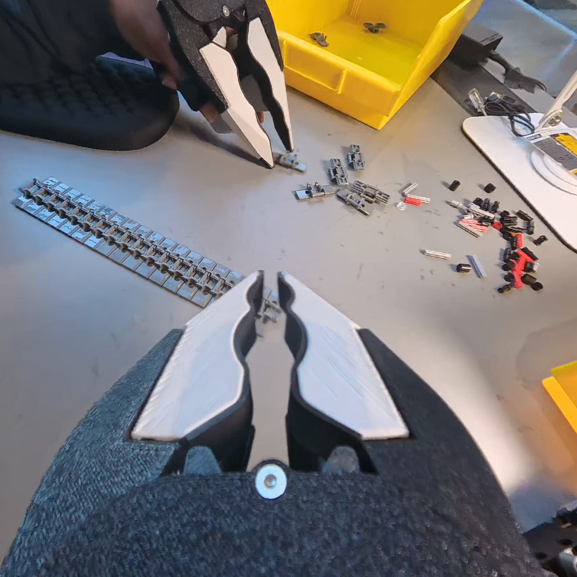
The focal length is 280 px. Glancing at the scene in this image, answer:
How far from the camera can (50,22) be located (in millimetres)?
240

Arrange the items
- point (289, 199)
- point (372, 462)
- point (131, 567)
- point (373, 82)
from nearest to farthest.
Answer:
point (131, 567)
point (372, 462)
point (289, 199)
point (373, 82)

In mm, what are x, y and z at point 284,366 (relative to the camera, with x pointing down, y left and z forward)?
(54, 3, 187)

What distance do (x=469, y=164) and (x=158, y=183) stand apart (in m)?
0.340

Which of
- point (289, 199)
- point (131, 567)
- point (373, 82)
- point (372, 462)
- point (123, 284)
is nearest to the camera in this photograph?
point (131, 567)

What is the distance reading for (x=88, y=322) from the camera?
18.0cm

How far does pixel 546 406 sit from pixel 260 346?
207mm

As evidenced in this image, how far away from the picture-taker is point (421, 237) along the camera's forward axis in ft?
0.882

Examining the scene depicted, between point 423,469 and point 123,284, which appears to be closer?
point 423,469

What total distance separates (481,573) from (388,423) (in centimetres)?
2.7

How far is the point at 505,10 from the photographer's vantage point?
3.075 metres

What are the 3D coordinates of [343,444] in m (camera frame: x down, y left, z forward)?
(0.037, -0.013, 0.064)

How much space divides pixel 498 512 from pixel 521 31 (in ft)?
13.764

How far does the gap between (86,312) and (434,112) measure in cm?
45.9

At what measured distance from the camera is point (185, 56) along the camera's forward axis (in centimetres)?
20.9

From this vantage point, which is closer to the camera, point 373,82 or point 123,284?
point 123,284

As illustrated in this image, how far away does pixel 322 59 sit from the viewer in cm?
30.9

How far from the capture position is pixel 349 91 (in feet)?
1.038

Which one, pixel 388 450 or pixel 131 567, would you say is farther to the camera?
pixel 388 450

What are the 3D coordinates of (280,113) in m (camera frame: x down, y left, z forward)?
(-0.164, 0.009, 0.270)

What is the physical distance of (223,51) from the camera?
8.87 inches

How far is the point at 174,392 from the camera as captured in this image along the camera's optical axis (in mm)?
70

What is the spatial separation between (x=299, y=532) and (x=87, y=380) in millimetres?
174
